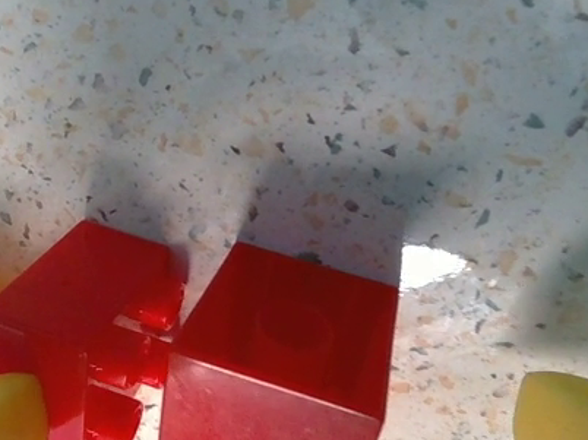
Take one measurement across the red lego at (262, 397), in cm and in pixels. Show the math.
Actual size ≈ 3.0 cm
Edges: (169, 371), (380, 432)
Apparent size = √((380 − 169)² + (432 − 371)²) = 220 px
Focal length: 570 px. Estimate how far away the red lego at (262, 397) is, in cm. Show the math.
Depth = focal length × actual size / apparent size = 570 × 3.0 / 220 = 7.8 cm
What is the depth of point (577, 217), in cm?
9.0
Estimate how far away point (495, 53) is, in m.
0.083
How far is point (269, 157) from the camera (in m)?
0.100
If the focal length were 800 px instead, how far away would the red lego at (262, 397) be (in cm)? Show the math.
Depth = focal length × actual size / apparent size = 800 × 3.0 / 220 = 10.9 cm
